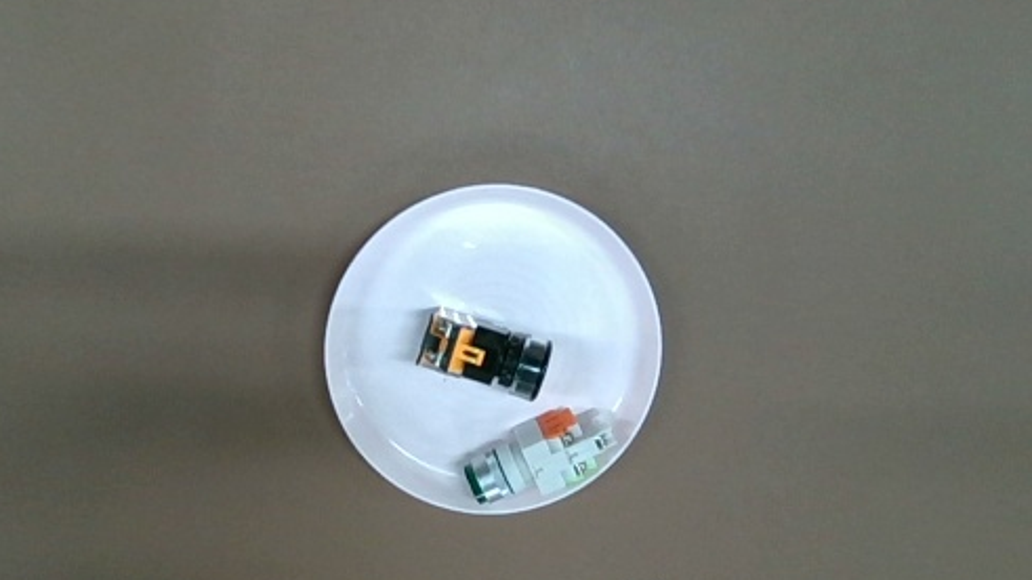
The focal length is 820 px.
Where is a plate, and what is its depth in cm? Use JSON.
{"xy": [518, 257], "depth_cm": 44.7}
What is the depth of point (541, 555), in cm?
48.3
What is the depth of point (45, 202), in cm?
43.9
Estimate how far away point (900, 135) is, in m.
0.448
